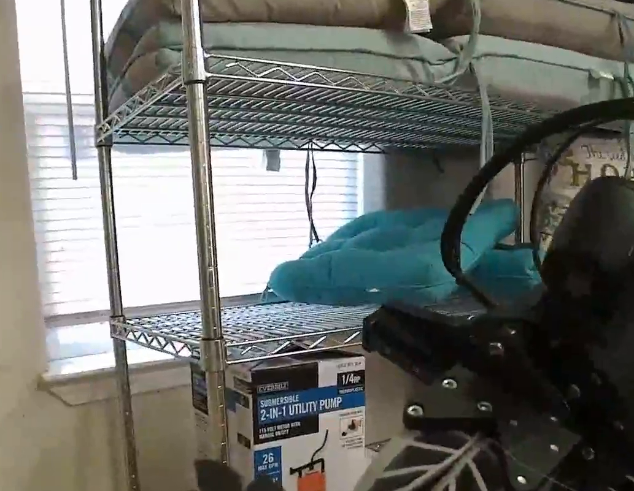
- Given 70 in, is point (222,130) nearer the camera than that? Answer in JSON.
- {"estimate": true}
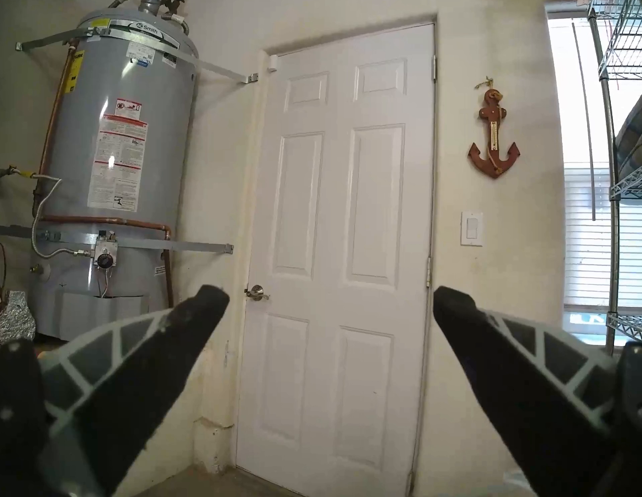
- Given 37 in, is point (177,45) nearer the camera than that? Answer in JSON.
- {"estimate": false}
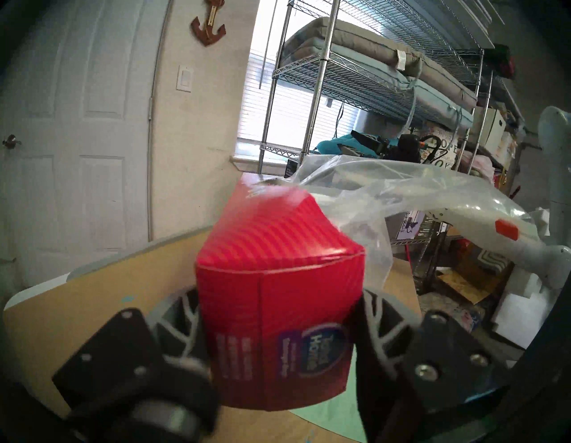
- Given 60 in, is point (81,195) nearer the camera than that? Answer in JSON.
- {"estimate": true}
